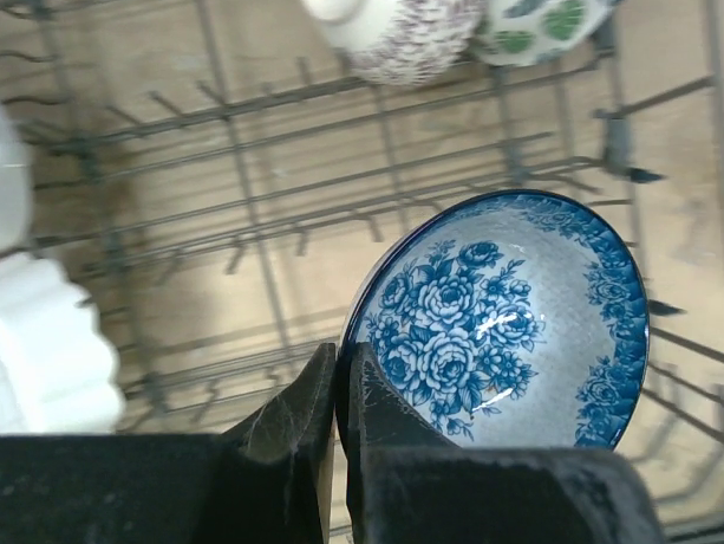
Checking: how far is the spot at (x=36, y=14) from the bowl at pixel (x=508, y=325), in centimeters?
41.3 centimeters
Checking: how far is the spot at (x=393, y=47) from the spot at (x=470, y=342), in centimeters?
15.8 centimeters
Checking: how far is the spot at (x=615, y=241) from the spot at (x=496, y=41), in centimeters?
16.7 centimeters
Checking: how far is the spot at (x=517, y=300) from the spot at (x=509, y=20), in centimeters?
16.0 centimeters
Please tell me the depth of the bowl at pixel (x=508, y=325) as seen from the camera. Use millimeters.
188 millimeters
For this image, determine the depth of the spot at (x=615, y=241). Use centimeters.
15.2 centimeters
